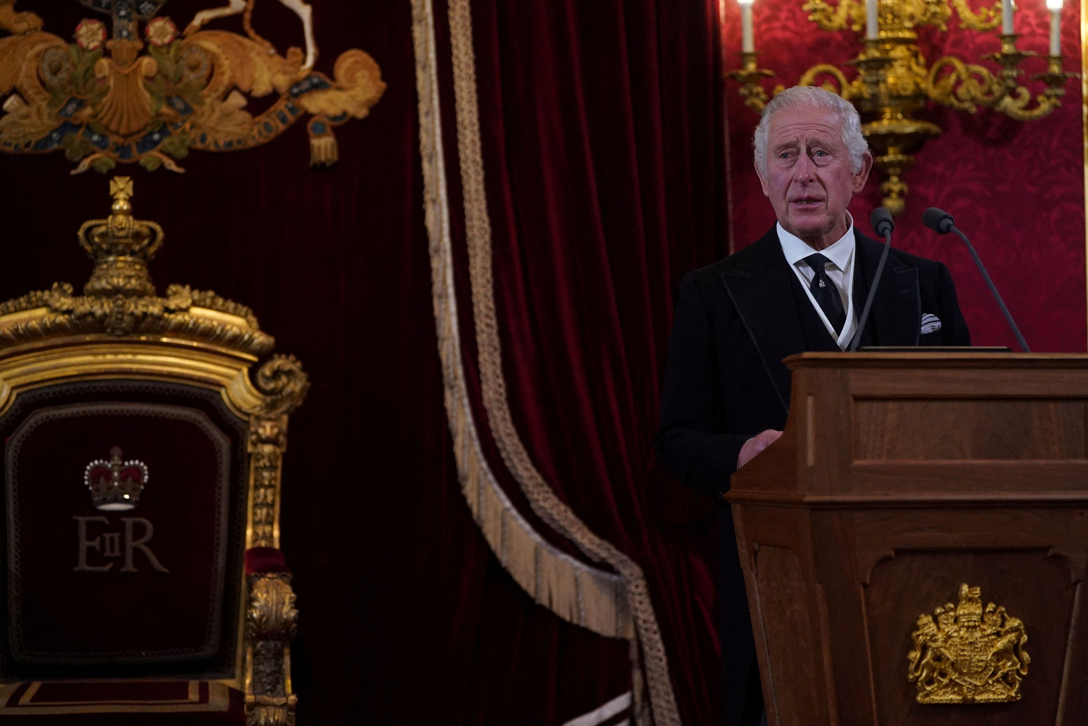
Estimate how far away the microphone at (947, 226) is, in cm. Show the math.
Opposite edges: (923, 213), (1030, 350)
Physical span across the line of sight ≈ 23.5 cm
Span in pixels = √((1030 - 923)² + (350 - 213)²) = 174 px
Focal length ≈ 2430 px
Depth = focal length · physical span / span in pixels = 2430 · 23.5 / 174 = 328.2 cm
